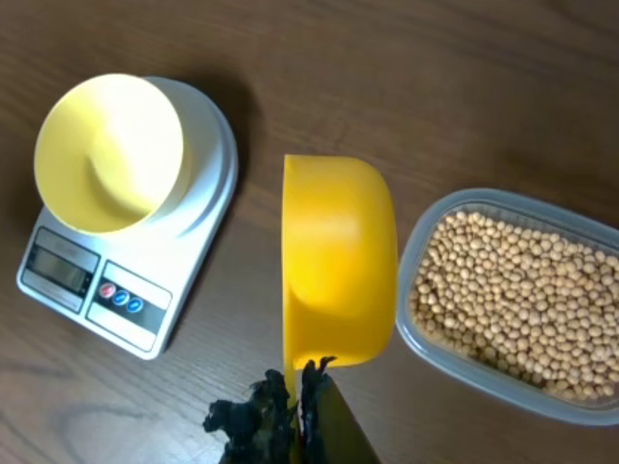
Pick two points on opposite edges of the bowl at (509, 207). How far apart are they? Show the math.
Real span ≈ 12.2 cm
Edge pixels: (502, 399), (576, 214)
Span in the image = √((576 − 502)² + (399 − 214)²) = 199 px
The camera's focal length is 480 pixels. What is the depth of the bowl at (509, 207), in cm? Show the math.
Depth = focal length × real span ÷ span in the image = 480 × 12.2 ÷ 199 = 29.4 cm
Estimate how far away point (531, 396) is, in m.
0.287
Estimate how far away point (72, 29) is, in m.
0.464
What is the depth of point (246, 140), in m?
0.416
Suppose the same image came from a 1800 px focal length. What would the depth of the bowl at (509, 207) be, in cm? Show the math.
Depth = focal length × real span ÷ span in the image = 1800 × 12.2 ÷ 199 = 110.4 cm
